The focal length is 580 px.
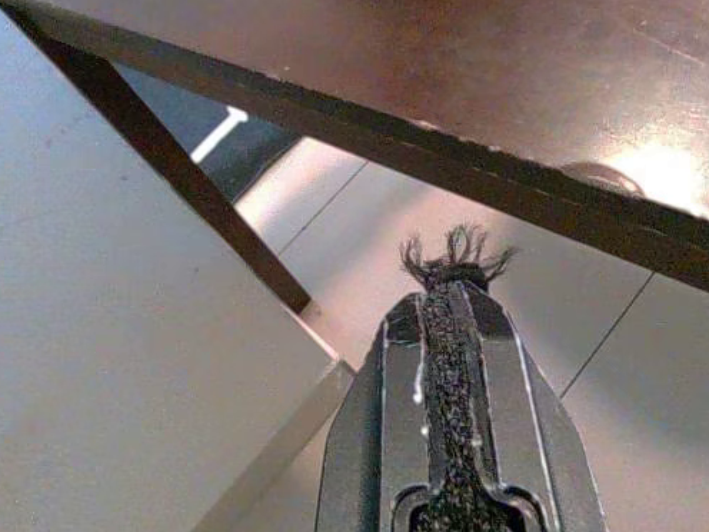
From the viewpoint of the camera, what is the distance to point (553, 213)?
224mm

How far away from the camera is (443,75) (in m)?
0.232

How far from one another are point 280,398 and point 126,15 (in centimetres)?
54.0

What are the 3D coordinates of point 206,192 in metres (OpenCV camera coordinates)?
(-0.196, -0.098, 0.770)

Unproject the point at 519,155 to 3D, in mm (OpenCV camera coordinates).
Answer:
(59, -40, 206)

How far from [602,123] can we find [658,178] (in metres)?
0.029

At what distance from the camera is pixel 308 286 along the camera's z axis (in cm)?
103.8

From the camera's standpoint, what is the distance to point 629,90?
0.669ft

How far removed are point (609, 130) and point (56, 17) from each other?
14.63 inches

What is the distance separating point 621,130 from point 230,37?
7.84 inches

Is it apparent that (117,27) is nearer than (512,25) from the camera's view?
No

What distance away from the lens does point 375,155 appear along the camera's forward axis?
273 millimetres

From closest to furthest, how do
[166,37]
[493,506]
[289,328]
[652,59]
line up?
[493,506], [652,59], [166,37], [289,328]

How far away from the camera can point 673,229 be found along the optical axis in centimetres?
18.8

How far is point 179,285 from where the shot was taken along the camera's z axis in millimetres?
569

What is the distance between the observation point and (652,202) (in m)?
0.183

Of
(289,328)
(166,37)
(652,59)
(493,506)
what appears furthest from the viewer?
(289,328)

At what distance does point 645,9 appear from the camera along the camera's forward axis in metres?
0.220

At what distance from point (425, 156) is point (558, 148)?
0.061 meters

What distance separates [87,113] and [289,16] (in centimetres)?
21.1

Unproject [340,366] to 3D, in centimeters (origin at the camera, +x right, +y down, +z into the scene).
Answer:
(-2.0, 14.6, 85.8)

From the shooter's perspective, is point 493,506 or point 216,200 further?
point 216,200

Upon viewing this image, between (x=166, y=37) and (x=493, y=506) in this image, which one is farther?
(x=166, y=37)
